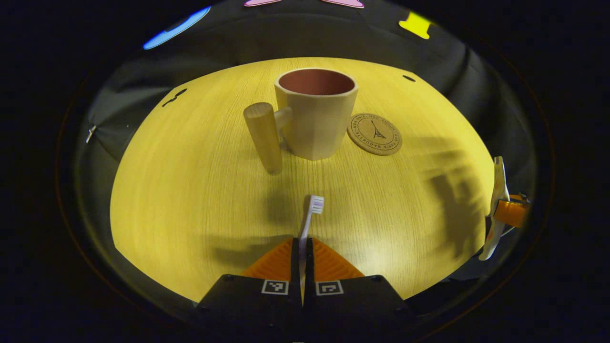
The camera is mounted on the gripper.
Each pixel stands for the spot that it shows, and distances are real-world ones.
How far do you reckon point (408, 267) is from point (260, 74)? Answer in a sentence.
It's about 53.2 centimeters.
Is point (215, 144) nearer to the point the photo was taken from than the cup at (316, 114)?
no
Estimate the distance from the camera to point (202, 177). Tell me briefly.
Looks like 17.9 centimeters.
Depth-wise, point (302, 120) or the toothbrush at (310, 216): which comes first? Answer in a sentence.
It's point (302, 120).
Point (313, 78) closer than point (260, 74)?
yes
